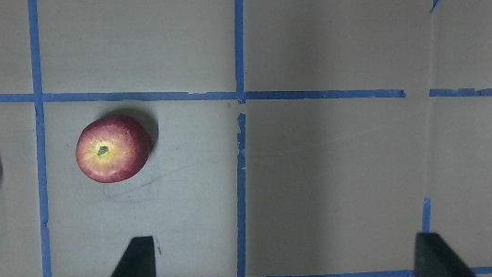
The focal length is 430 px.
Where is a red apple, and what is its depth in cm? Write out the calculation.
Location: (114, 144)
Edges: (86, 175), (138, 123)
Apparent size = sqrt((138 - 86)^2 + (175 - 123)^2) = 74 px
Real size ≈ 7.7 cm
Depth = focal length * real size / apparent size = 430 * 7.7 / 74 = 44.7 cm
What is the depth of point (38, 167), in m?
0.511
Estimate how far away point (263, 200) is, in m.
0.533
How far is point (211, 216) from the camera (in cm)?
53.1
